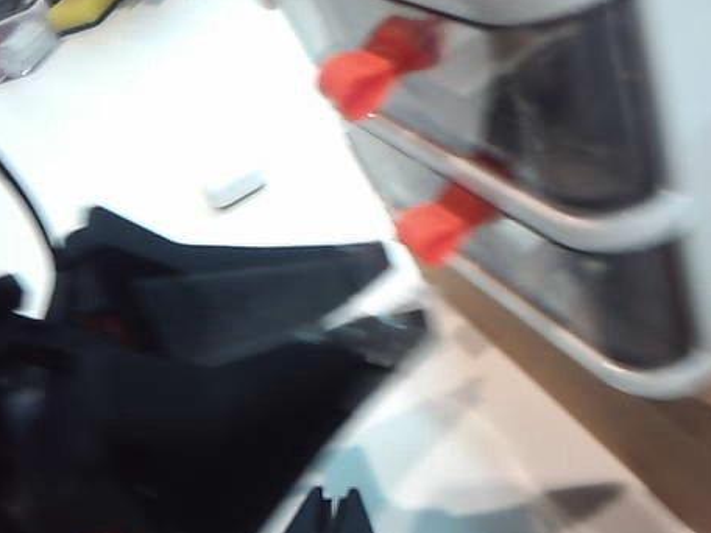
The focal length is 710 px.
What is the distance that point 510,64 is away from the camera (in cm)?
13.3

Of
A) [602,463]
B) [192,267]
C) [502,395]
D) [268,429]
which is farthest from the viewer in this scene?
[502,395]

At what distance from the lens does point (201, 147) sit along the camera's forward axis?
1.831 ft

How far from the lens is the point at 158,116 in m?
0.63

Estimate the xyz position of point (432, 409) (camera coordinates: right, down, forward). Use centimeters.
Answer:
(3.3, 6.1, 30.3)

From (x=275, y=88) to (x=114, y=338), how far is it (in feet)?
1.35

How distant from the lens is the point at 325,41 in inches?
7.55

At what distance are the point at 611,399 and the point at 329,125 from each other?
1.100ft

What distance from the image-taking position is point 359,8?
0.16 meters

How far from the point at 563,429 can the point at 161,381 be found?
0.549ft

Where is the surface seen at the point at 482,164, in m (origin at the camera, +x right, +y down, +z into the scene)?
(0.030, -0.024, 0.166)

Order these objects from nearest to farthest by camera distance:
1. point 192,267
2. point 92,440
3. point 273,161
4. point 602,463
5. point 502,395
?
point 92,440, point 192,267, point 602,463, point 502,395, point 273,161

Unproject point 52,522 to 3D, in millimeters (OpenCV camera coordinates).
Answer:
(-57, 48, 140)

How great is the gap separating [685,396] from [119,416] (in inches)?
5.07

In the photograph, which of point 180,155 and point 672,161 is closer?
point 672,161

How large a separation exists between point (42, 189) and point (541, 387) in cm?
49.3

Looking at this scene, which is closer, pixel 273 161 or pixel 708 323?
pixel 708 323

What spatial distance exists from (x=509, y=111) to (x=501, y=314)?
0.13m

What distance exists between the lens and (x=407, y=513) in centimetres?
27.6

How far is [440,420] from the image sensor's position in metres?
0.30

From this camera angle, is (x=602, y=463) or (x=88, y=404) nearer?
(x=88, y=404)

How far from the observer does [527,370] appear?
0.940ft

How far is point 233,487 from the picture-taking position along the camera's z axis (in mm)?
171
